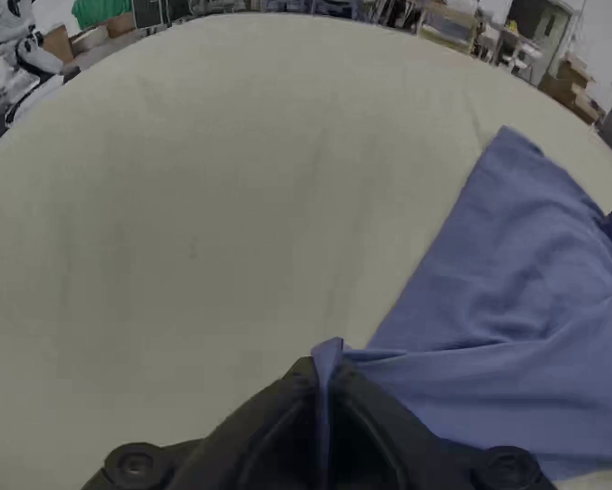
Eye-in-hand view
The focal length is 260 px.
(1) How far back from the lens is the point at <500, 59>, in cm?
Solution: It's roughly 229.6 cm from the lens.
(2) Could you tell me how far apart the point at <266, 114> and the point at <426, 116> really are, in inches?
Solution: ~8.4 in
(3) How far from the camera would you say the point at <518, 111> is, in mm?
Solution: Depth: 409 mm.
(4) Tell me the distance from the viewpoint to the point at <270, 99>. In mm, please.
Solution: Roughly 307 mm.
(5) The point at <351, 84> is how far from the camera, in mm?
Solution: I'd say 348 mm.
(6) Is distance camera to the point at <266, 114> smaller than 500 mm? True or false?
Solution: True.
